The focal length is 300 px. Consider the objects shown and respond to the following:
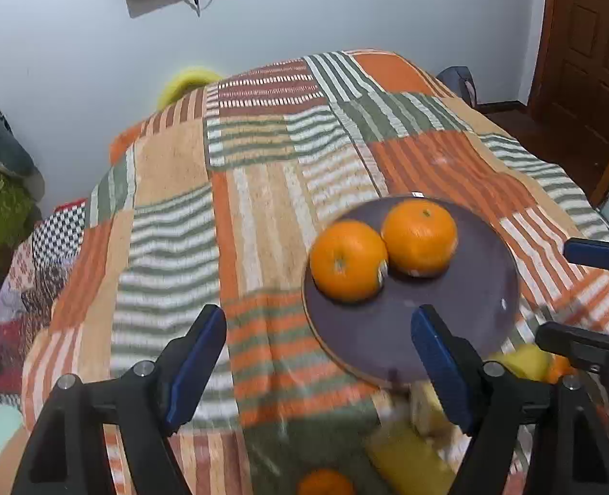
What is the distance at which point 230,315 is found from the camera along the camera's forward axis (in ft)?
0.85

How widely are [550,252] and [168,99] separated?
50.63 inches

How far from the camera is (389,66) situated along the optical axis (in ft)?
1.68

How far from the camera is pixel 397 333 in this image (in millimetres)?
226

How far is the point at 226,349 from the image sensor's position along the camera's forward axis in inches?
9.59

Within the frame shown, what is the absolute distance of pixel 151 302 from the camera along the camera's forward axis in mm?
279

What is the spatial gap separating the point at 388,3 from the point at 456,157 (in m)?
1.15

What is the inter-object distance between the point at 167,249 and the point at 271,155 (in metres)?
0.18

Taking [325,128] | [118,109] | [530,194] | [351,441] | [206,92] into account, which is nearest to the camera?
[351,441]

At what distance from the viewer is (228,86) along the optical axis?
45.9 centimetres

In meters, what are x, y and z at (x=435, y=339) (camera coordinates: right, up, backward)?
(0.043, -0.031, -0.088)

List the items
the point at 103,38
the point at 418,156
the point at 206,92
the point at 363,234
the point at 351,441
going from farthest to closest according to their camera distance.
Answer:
the point at 103,38, the point at 206,92, the point at 418,156, the point at 363,234, the point at 351,441

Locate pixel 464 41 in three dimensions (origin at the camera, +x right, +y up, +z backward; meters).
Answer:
(0.874, 1.128, -1.161)

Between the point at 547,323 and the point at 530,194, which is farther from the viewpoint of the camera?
the point at 530,194

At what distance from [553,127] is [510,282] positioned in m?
2.08

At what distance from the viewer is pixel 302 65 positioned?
0.51 metres

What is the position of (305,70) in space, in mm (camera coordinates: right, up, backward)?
(-2, 342, -501)

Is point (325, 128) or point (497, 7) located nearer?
point (325, 128)

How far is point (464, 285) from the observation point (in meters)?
0.24

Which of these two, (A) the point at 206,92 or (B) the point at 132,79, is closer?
(A) the point at 206,92

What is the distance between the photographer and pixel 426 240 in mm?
220

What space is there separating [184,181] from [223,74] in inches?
36.54

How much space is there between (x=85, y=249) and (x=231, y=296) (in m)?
0.25
